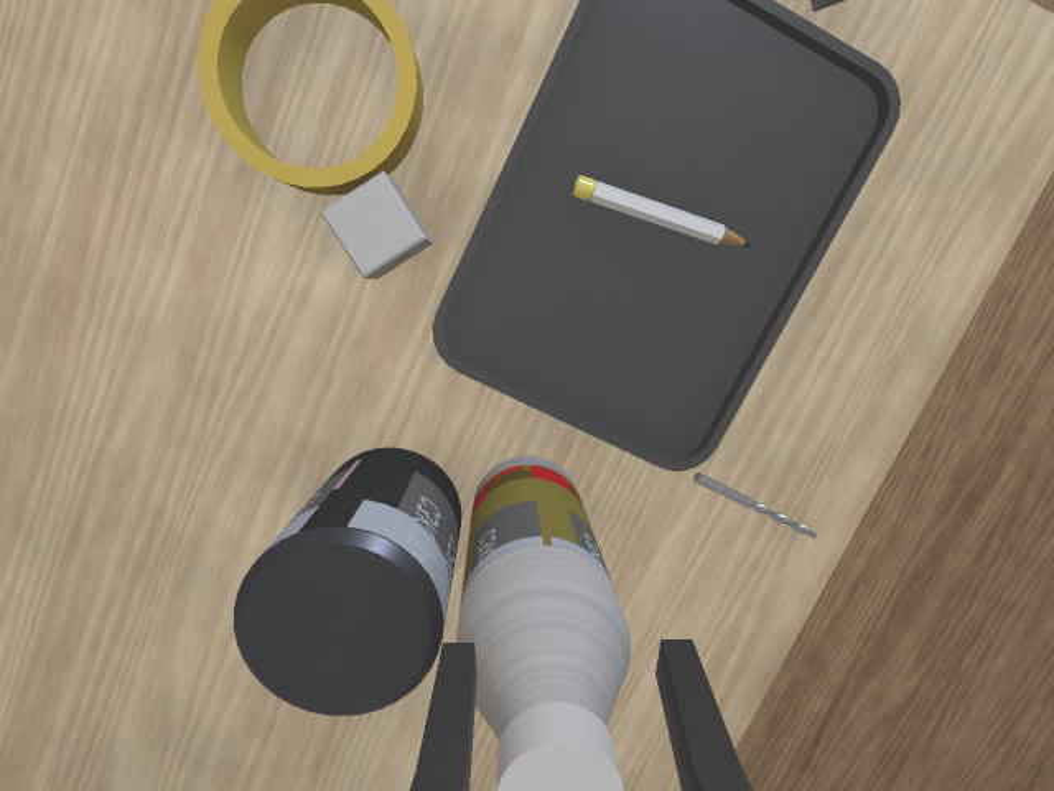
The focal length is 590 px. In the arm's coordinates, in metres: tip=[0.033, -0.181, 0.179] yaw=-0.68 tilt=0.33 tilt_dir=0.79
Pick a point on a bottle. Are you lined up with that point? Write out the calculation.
Bottle: at (542, 630)
Spot straight below the gripper: (530, 452)
Offset right in the picture ≈ -0.004 m
Offset up in the picture ≈ -0.011 m
Picture right, in the arm's axes = (cos(yaw), sin(yaw)) = (cos(-0.68), sin(-0.68)) = (0.778, -0.629)
Picture up, in the arm's axes = (-sin(yaw), cos(yaw)) = (0.629, 0.778)
Move = offset right × picture right + offset up × picture up = -0.004 × (0.778, -0.629) + (-0.011) × (0.629, 0.778) = (-0.010, -0.006) m
Goal = tip + move = (0.033, -0.181) + (-0.010, -0.006) = (0.023, -0.187) m
Distance to move = √((-0.010)² + (-0.006)²) = 0.012 m
Lined up (within 0.02 m)? 0.012 < 0.02, so yes
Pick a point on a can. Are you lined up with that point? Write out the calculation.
Can: at (354, 587)
Spot straight below the gripper: (530, 452)
Offset right in the picture ≈ -0.066 m
Offset up in the picture ≈ -0.015 m
Picture right, in the arm's axes = (cos(yaw), sin(yaw)) = (cos(-0.68), sin(-0.68)) = (0.778, -0.629)
Picture up, in the arm's axes = (-sin(yaw), cos(yaw)) = (0.629, 0.778)
Move = offset right × picture right + offset up × picture up = -0.066 × (0.778, -0.629) + (-0.015) × (0.629, 0.778) = (-0.061, 0.030) m
Goal = tip + move = (0.033, -0.181) + (-0.061, 0.030) = (-0.028, -0.151) m
Distance to move = √((-0.061)² + 0.030²) = 0.068 m
Lined up (within 0.02 m)? 0.068 ≥ 0.02, so no
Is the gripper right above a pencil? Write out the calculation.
Pencil: at (656, 211)
Spot straight below the gripper: (530, 452)
Offset right in the picture ≈ 0.060 m
Offset up in the picture ≈ 0.121 m
Picture right, in the arm's axes = (cos(yaw), sin(yaw)) = (cos(-0.68), sin(-0.68)) = (0.778, -0.629)
Picture up, in the arm's axes = (-sin(yaw), cos(yaw)) = (0.629, 0.778)
Move = offset right × picture right + offset up × picture up = 0.060 × (0.778, -0.629) + 0.121 × (0.629, 0.778) = (0.123, 0.056) m
Goal = tip + move = (0.033, -0.181) + (0.123, 0.056) = (0.156, -0.125) m
Distance to move = √(0.123² + 0.056²) = 0.135 m
Lined up (within 0.02 m)? 0.135 ≥ 0.02, so no
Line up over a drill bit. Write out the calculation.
Drill bit: at (750, 503)
Spot straight below the gripper: (530, 452)
Offset right in the picture ≈ 0.118 m
Offset up in the picture ≈ -0.030 m
Picture right, in the arm's axes = (cos(yaw), sin(yaw)) = (cos(-0.68), sin(-0.68)) = (0.778, -0.629)
Picture up, in the arm's axes = (-sin(yaw), cos(yaw)) = (0.629, 0.778)
Move = offset right × picture right + offset up × picture up = 0.118 × (0.778, -0.629) + (-0.030) × (0.629, 0.778) = (0.073, -0.098) m
Goal = tip + move = (0.033, -0.181) + (0.073, -0.098) = (0.106, -0.279) m
Distance to move = √(0.073² + (-0.098)²) = 0.122 m
Lined up before the move (within 0.02 m)? 0.122 ≥ 0.02, so no
